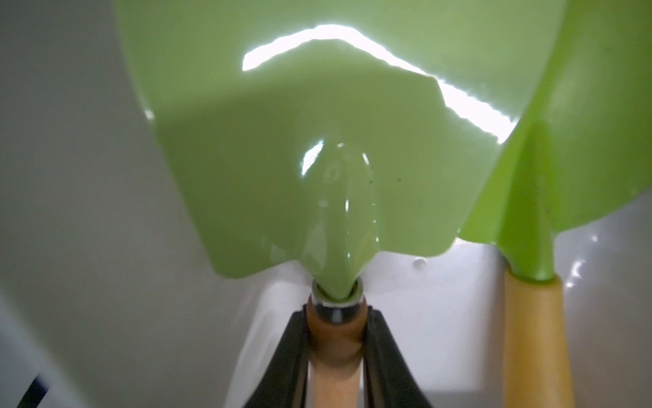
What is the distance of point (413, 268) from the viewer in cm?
10.1

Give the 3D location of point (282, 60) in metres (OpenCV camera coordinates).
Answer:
(-0.011, -0.028, 0.049)

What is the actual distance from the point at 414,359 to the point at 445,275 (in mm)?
56

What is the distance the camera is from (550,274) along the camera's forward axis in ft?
0.232

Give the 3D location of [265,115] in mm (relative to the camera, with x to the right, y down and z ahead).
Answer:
(-16, -18, 53)

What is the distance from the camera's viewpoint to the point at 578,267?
94mm

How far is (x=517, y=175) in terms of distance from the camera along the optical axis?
0.225ft

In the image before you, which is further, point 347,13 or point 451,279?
point 451,279

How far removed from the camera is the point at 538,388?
79 millimetres

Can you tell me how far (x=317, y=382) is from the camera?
82 mm

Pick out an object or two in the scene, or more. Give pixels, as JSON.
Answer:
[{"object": "green shovel", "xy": [281, 158]}]

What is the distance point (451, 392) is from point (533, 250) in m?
0.110

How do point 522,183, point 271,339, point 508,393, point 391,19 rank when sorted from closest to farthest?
point 391,19, point 522,183, point 508,393, point 271,339

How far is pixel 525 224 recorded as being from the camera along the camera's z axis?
0.071 m

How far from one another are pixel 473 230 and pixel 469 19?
0.056 metres

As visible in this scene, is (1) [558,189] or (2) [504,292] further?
(2) [504,292]

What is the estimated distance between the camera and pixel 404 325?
0.116m
